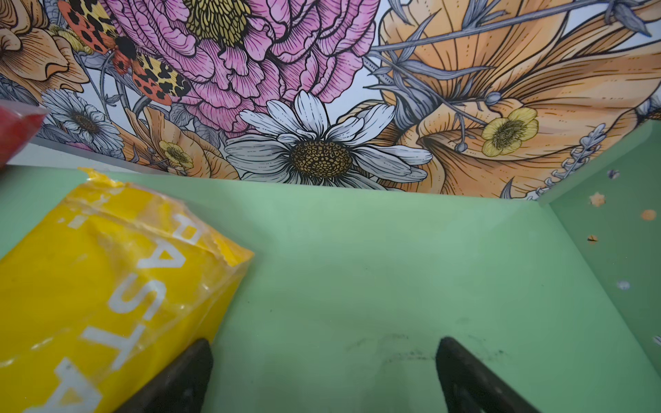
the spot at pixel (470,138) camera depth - 30.4 centimeters
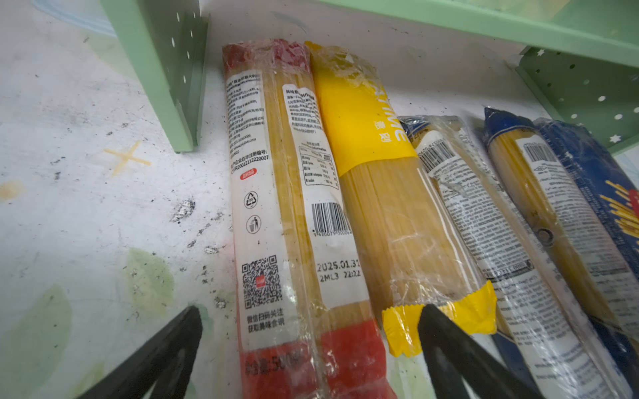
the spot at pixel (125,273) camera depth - 13.7 centimeters
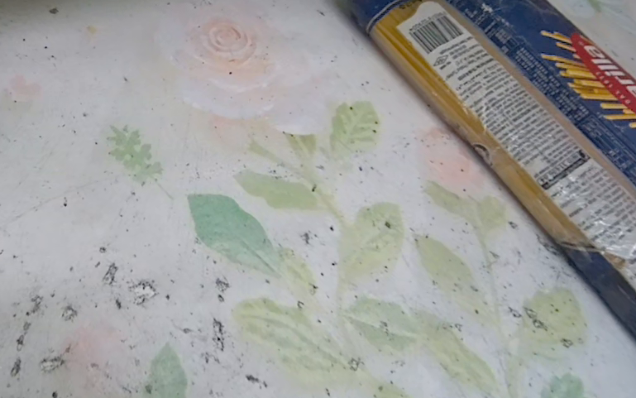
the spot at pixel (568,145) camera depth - 37.5 centimeters
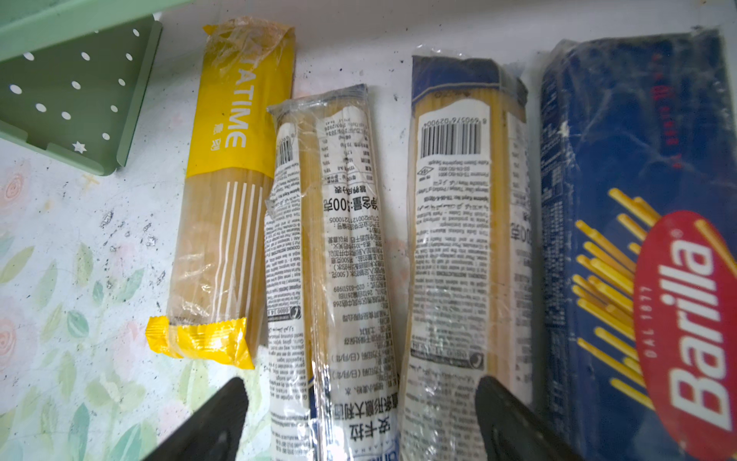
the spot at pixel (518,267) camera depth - 12.6 centimeters
